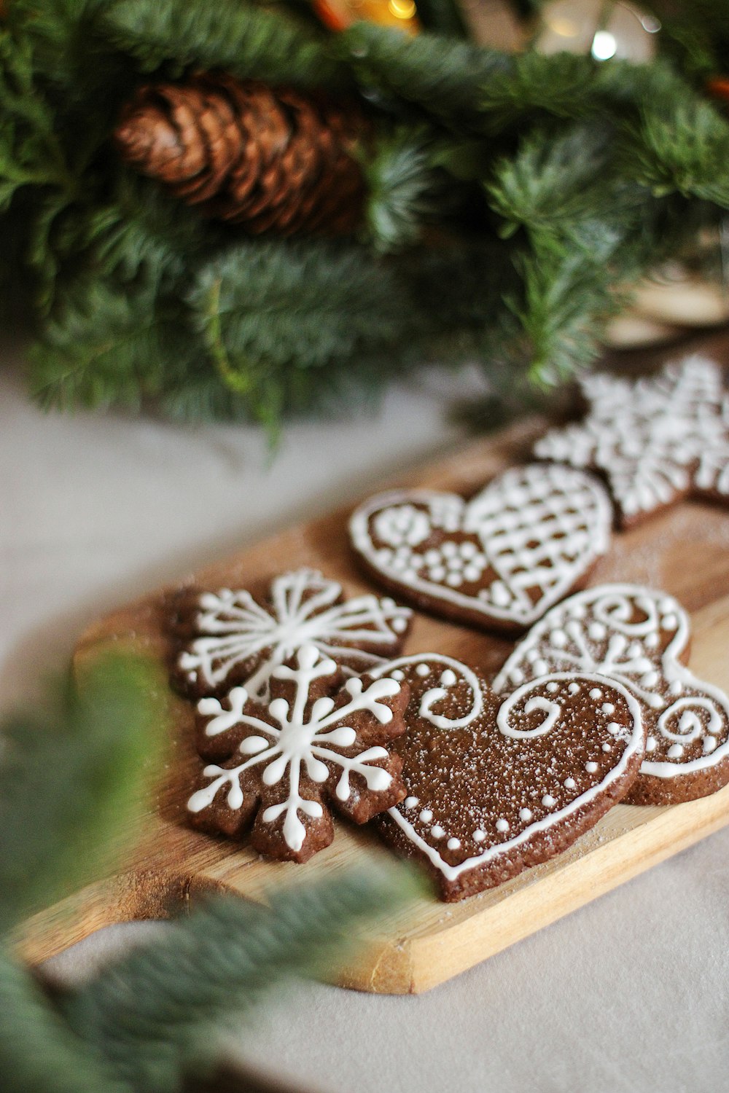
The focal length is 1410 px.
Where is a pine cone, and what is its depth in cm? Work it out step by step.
Position in the image: (251, 152)
Edges: (122, 117), (362, 183)
Span in the image = sqrt((362 - 122)^2 + (183 - 117)^2) = 249 px
True span ≈ 7.7 cm
Distance = focal length * true span / span in the image = 1410 * 7.7 / 249 = 43.6 cm
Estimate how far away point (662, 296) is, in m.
0.53
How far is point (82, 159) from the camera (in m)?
0.45
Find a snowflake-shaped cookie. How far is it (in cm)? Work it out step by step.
Position in the image: (280, 631)
Edges: (181, 648), (411, 613)
Span in the image = sqrt((411 - 181)^2 + (648 - 613)^2) = 233 px
True span ≈ 7.0 cm
Distance = focal length * true span / span in the image = 1410 * 7.0 / 233 = 42.4 cm
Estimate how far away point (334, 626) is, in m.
0.42
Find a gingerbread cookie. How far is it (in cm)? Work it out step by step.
Position in the image: (505, 769)
Edges: (374, 822), (638, 713)
Span in the image = sqrt((638 - 374)^2 + (822 - 713)^2) = 286 px
True span ≈ 7.6 cm
Distance = focal length * true span / span in the image = 1410 * 7.6 / 286 = 37.5 cm
